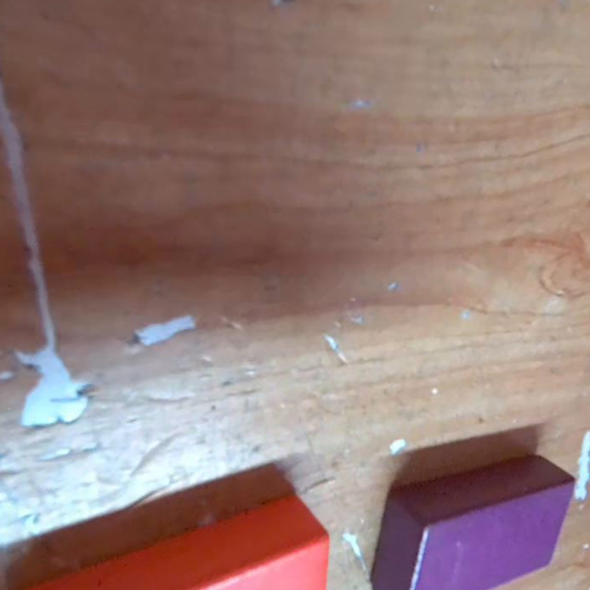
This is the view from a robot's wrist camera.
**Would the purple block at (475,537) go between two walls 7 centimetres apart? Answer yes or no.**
yes

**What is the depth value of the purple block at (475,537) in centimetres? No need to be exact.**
Depth: 15 centimetres.

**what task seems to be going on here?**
it's not certain, but it may be picking up or arranging coloured blocks.

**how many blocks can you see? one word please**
two

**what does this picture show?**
a close view of a worn wooden surface with pale paint marks, and a red-orange block and a purple block near the bottom edge.

